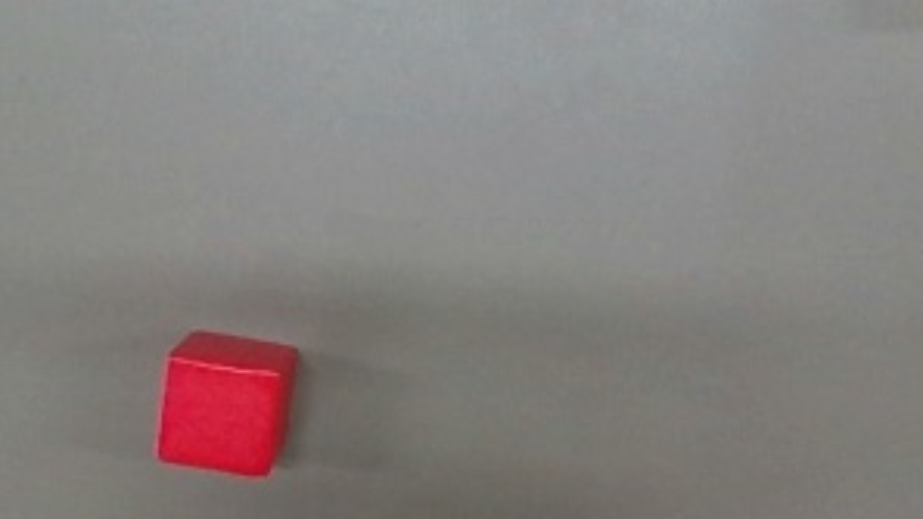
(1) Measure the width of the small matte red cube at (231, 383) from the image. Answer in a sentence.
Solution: For the small matte red cube at (231, 383), the width is 54 millimetres.
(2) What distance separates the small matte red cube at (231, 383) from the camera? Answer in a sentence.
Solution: Seen from the camera, the small matte red cube at (231, 383) lies at a depth of 507 millimetres.
